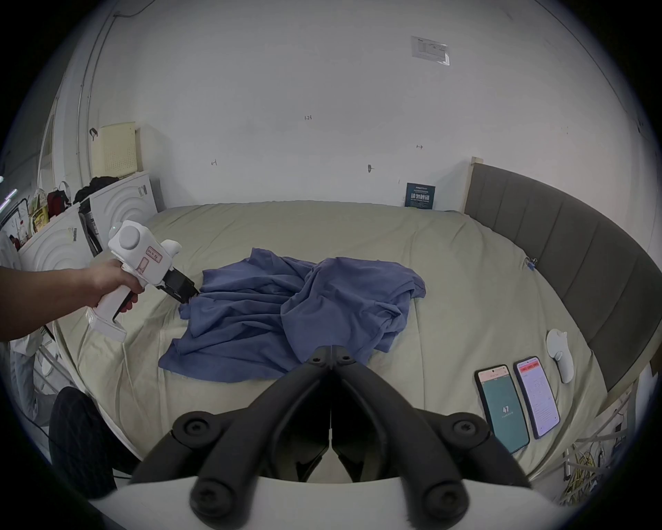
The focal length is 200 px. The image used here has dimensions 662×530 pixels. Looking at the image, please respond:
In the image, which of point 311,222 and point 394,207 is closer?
point 311,222

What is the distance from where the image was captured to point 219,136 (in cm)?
92.2

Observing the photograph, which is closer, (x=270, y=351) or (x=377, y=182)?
(x=270, y=351)

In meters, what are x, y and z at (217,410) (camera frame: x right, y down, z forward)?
(-0.157, 0.200, 0.191)

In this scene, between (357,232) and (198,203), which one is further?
(198,203)

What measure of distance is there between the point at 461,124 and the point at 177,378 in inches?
58.24

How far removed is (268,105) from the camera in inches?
32.19

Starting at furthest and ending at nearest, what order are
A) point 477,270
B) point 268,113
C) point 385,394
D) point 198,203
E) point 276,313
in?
point 198,203 → point 268,113 → point 477,270 → point 276,313 → point 385,394

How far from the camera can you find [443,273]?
447 mm

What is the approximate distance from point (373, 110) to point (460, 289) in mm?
963

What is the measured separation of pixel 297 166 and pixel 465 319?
106.3 centimetres

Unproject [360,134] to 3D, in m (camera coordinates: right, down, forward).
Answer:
(0.154, -0.693, 0.886)

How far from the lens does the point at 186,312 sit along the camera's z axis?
1.032 feet

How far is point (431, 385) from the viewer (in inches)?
9.09

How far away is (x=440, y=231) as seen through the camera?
0.656 metres

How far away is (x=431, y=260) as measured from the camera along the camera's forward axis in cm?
49.3

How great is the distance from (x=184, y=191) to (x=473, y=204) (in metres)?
1.889

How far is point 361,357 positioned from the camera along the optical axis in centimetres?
25.6

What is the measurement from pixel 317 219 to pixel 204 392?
2.231 ft

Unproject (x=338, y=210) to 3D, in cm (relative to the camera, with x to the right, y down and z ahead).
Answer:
(3.3, -24.3, 85.4)

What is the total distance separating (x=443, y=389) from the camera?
22.2 centimetres

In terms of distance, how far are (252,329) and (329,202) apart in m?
0.836

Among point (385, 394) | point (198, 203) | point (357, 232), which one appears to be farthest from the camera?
point (198, 203)
